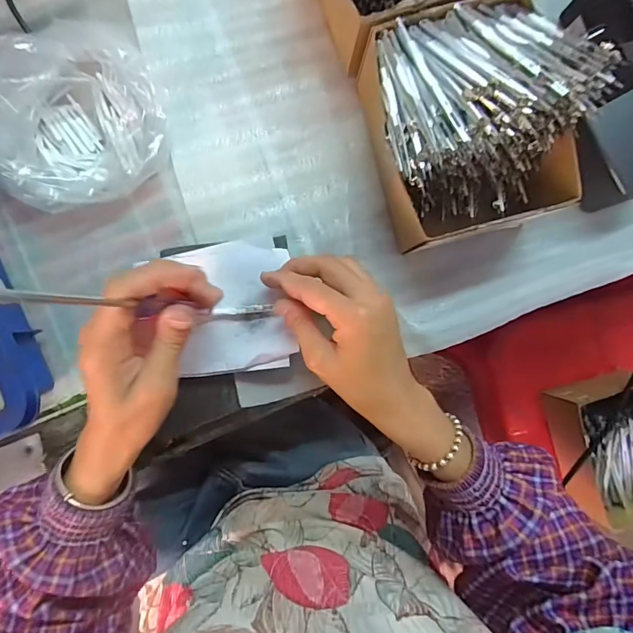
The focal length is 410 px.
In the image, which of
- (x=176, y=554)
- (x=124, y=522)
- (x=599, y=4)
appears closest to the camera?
(x=124, y=522)

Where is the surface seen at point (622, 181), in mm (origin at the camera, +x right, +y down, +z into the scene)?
(233, -103, 325)

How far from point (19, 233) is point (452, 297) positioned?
38.2 cm

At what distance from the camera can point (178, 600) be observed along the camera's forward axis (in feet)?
1.308

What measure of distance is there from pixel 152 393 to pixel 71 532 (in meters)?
0.113

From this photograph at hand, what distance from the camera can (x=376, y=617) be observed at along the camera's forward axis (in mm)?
284

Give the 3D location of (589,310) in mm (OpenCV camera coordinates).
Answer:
(356, -8, 558)

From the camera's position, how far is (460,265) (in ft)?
1.219

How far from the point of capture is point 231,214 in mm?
350

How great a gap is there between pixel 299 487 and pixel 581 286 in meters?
0.322

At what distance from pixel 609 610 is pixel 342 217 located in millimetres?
330

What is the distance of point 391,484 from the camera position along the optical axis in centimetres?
47.6

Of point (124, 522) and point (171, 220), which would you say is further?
point (171, 220)

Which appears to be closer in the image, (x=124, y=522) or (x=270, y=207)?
(x=124, y=522)

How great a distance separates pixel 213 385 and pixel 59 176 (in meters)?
0.214

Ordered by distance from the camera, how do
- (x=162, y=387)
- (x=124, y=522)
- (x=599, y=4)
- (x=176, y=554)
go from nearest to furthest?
1. (x=162, y=387)
2. (x=124, y=522)
3. (x=599, y=4)
4. (x=176, y=554)

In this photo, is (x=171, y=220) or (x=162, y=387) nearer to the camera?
(x=162, y=387)

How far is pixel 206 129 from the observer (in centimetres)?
34.3

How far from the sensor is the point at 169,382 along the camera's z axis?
24.0cm

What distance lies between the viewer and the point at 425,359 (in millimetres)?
977

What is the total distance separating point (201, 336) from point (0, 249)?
0.201 metres

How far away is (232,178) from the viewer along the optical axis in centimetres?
34.8

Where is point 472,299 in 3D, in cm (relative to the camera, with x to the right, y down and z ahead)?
(13.2, -1.5, 35.6)
